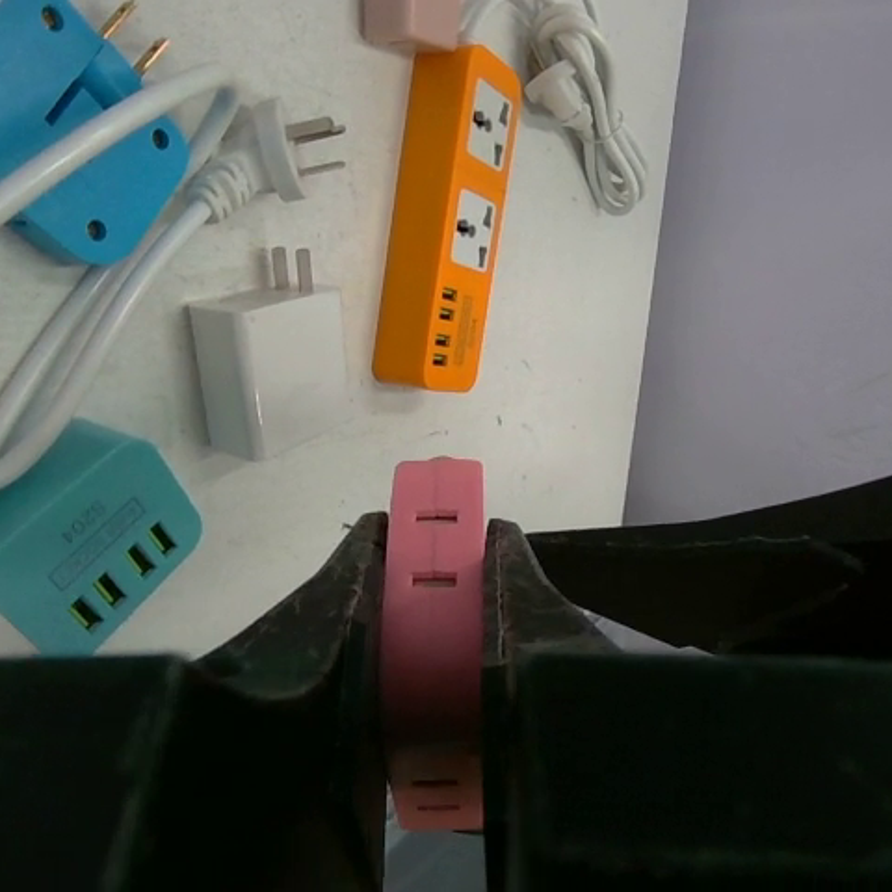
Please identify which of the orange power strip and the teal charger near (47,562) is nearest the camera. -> Pretty sure it's the teal charger.
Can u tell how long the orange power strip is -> I'd guess 152 mm.
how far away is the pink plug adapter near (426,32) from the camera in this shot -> It's roughly 302 mm from the lens.
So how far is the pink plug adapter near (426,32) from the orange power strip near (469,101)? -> 35 mm or so.
